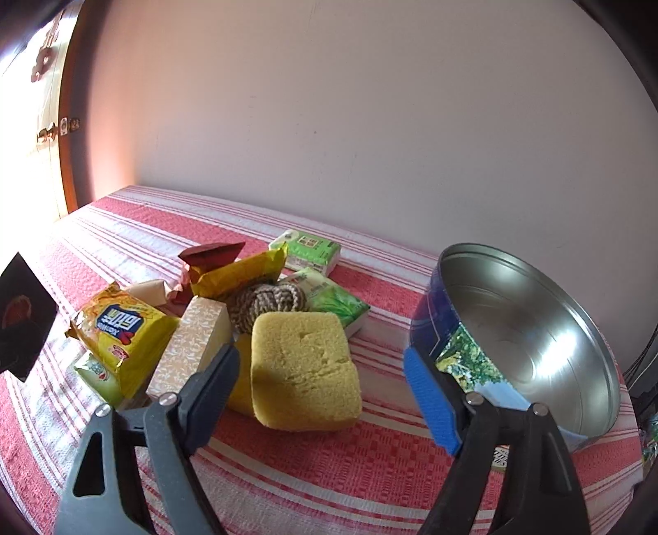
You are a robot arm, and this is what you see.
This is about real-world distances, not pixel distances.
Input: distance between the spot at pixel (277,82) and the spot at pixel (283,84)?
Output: Best guess: 10 mm.
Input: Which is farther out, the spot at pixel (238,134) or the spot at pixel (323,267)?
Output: The spot at pixel (238,134) is the more distant one.
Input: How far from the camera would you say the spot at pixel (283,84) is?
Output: I'd say 273 mm.
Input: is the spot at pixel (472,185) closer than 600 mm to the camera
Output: yes
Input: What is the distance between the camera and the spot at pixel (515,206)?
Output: 254 mm.
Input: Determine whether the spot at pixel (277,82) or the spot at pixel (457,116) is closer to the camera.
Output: Pretty sure it's the spot at pixel (457,116).
